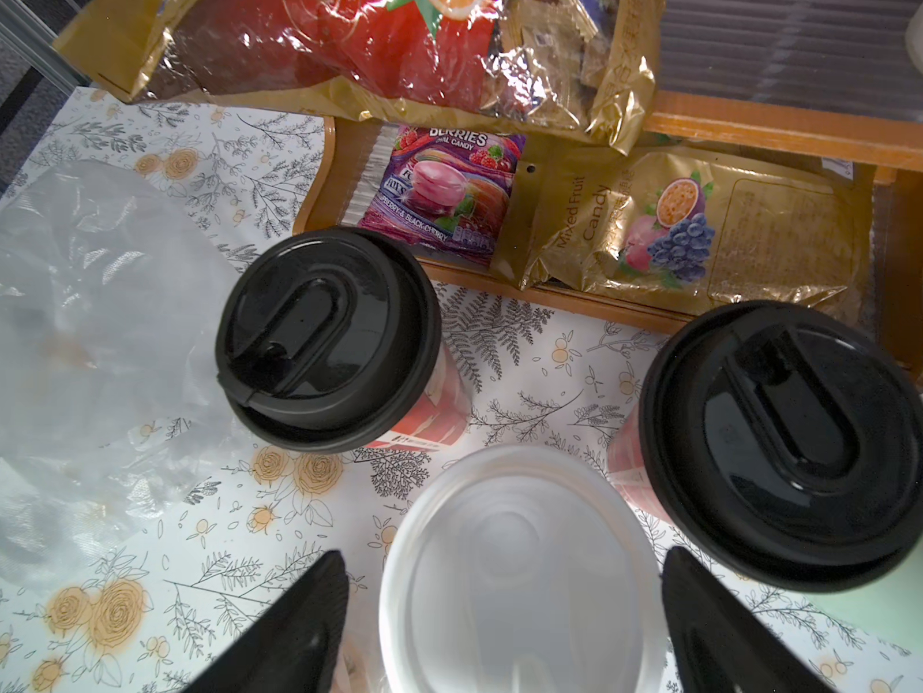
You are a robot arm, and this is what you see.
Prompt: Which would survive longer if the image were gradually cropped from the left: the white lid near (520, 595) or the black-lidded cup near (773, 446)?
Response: The black-lidded cup

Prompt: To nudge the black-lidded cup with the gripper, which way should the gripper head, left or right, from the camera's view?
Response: Right

